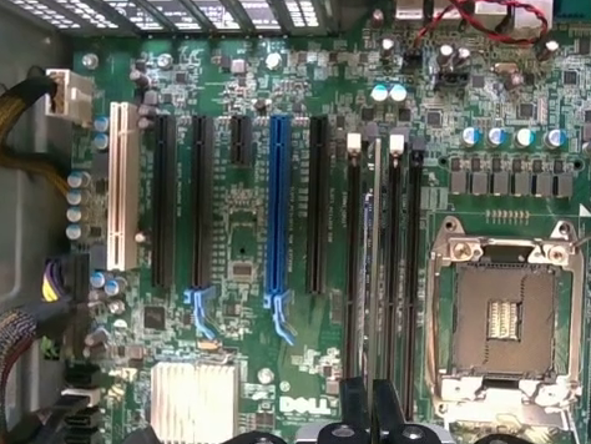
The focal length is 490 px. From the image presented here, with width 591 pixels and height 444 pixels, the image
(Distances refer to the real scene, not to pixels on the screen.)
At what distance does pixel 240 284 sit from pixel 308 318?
4.1cm

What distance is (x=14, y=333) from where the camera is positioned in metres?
0.199

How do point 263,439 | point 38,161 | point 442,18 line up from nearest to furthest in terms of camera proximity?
point 263,439
point 442,18
point 38,161

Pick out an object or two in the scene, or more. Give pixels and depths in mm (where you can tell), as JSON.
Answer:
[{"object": "ram", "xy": [377, 252]}, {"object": "empty CPU socket", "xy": [506, 322], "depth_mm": 244}, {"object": "green motherboard", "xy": [242, 90], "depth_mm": 260}]

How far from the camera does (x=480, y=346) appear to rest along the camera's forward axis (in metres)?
0.246

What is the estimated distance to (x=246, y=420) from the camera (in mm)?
266

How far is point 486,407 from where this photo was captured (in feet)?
0.791

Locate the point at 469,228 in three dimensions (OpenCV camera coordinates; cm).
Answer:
(8.9, 0.4, 24.6)

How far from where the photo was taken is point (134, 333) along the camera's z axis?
27.4cm

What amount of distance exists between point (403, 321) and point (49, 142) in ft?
0.684

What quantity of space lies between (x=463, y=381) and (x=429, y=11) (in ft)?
0.617

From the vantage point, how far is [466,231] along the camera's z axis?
0.806ft

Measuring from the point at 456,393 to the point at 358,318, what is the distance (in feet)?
0.204

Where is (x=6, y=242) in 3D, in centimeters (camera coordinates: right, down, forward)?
(-13.8, 1.0, 24.3)

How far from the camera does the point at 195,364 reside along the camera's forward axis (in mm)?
265

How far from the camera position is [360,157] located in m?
0.245

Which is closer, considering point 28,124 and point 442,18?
point 442,18
